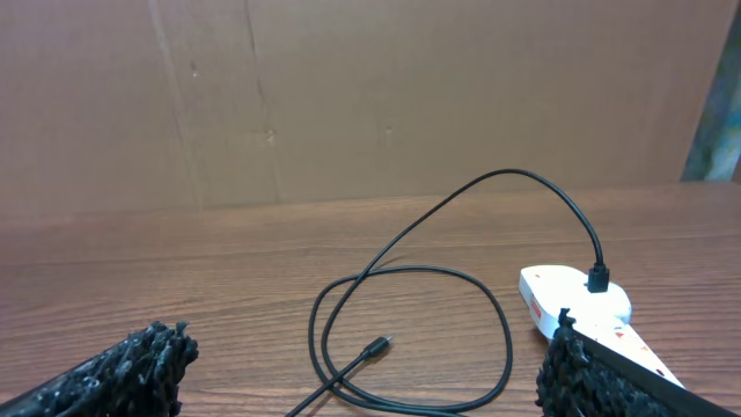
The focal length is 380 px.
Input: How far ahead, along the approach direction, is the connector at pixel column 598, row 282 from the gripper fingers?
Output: 16.5 centimetres
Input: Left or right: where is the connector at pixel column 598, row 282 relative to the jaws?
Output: Right
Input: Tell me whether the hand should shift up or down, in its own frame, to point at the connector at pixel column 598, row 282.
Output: Down
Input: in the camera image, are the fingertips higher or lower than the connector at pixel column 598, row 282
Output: Lower
